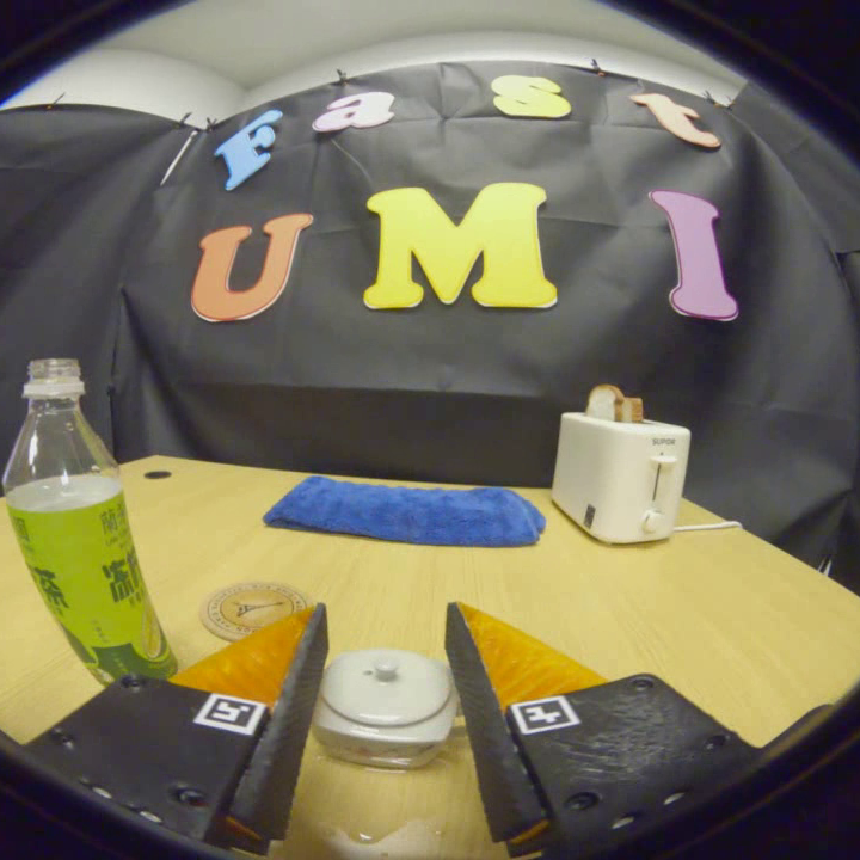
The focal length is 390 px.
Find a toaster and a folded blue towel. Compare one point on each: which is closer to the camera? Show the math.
Toaster: at (621, 475), depth ~ 40.6 cm
Folded blue towel: at (406, 511), depth ~ 53.2 cm
Comparison: 40.6 < 53.2
Closer: toaster
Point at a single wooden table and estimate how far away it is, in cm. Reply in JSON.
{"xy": [699, 609], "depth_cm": 24.5}
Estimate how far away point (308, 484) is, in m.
0.64
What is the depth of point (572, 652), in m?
0.23
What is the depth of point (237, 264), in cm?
78.2
